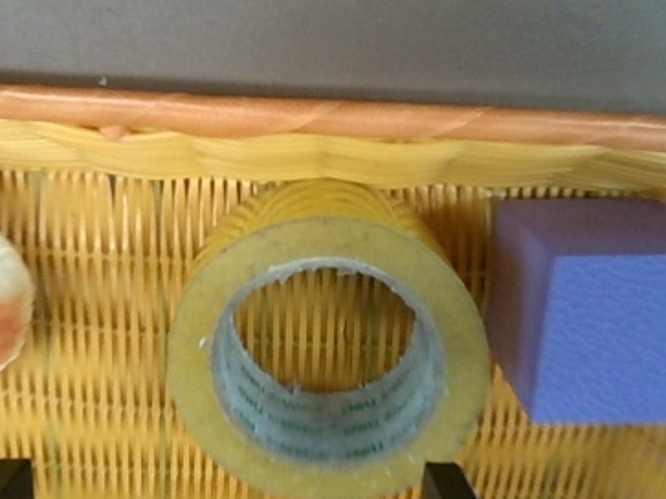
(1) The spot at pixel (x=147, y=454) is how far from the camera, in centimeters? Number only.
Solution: 31.1
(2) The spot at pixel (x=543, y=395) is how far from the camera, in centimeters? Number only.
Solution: 24.0
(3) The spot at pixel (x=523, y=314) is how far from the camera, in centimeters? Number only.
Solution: 25.0
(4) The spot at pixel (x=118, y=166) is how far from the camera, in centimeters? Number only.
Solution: 25.4
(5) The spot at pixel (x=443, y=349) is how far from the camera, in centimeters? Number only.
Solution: 24.6
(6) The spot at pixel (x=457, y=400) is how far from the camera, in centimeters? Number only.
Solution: 25.3
